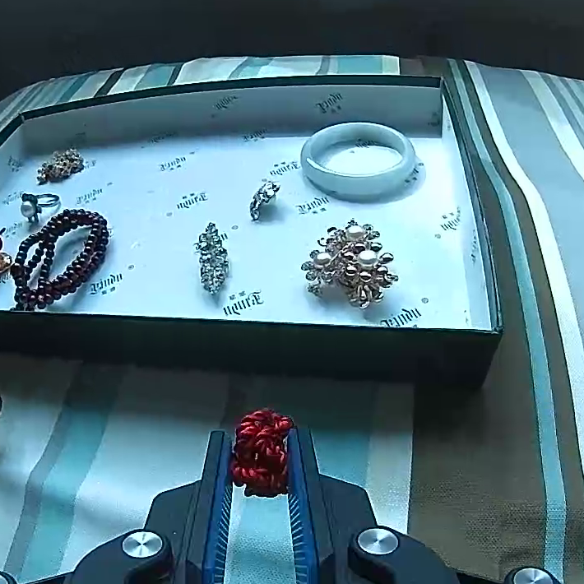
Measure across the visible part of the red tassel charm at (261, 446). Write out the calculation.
True size ≈ 2.2 cm
Edge pixels: (257, 496), (265, 408)
Size in the image = √((265 - 257)² + (496 - 408)²) = 88 px
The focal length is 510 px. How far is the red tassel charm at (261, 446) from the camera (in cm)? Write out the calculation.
Depth = focal length × true size / size in the image = 510 × 2.2 / 88 = 12.8 cm
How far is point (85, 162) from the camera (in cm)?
34.6
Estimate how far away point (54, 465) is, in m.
0.193
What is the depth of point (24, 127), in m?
0.362
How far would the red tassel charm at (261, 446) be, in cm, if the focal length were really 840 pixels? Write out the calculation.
Depth = focal length × true size / size in the image = 840 × 2.2 / 88 = 21.0 cm
